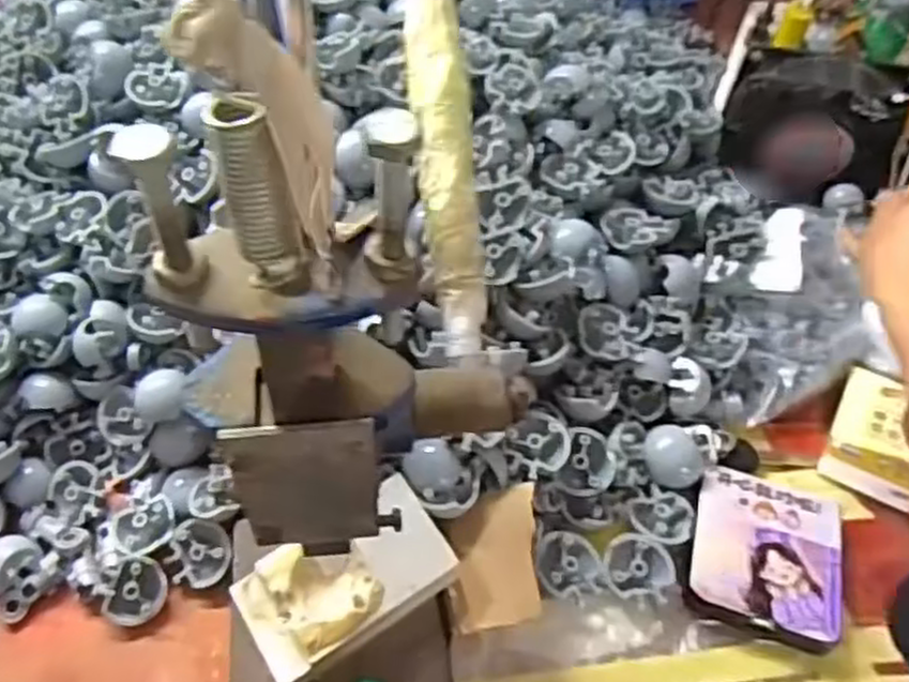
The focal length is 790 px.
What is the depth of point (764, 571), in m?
0.431
